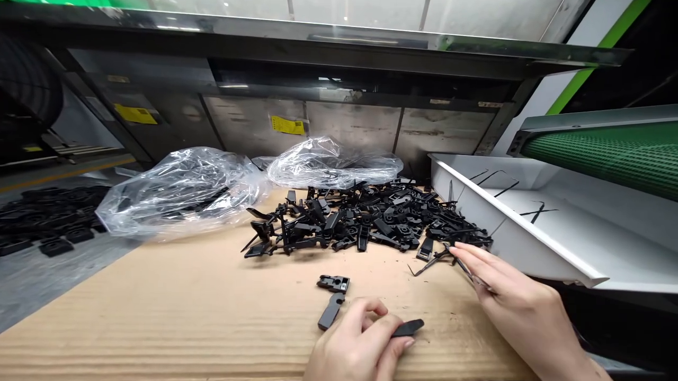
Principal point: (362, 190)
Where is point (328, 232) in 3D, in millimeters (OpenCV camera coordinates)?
(-58, 97, 291)

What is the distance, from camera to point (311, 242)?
23.7 cm

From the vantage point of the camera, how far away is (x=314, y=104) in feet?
1.548

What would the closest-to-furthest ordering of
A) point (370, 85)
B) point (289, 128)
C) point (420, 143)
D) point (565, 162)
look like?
point (565, 162), point (289, 128), point (420, 143), point (370, 85)

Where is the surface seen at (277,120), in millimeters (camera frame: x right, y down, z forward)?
(-230, -250, 455)

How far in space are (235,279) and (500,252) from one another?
1.244ft

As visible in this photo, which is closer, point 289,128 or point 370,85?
point 289,128

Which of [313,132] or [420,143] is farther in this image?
[420,143]

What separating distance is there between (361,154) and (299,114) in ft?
0.697

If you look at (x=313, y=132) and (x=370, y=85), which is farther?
(x=370, y=85)

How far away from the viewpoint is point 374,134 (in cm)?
49.7

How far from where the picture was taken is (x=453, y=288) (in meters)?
0.224

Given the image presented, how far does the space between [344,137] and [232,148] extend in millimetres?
370

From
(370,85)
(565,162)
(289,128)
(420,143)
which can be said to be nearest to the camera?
(565,162)

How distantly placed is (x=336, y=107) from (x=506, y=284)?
1.822ft

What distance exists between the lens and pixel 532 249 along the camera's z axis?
20.6 centimetres

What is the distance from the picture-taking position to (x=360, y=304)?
0.160m

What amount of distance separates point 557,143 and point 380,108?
40.7 centimetres

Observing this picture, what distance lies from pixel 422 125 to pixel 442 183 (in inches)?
9.09

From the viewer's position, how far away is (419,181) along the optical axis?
25.48 inches

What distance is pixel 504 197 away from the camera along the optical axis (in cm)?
54.0

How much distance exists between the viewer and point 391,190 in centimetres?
40.2

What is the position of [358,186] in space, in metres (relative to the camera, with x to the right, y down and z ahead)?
(-0.008, -0.010, 0.400)
